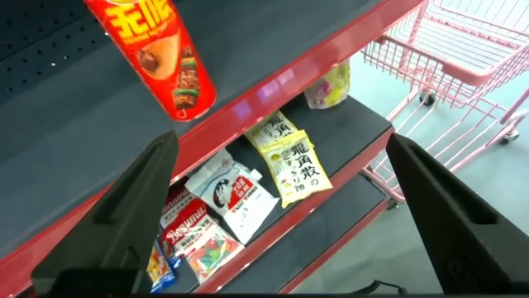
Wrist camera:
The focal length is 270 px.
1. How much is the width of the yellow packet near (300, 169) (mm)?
124 mm
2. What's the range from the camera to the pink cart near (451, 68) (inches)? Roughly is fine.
22 in
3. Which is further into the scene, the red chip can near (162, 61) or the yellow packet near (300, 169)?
The yellow packet
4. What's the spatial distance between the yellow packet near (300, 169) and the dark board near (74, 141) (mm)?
488 mm
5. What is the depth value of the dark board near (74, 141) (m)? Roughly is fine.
0.36 m
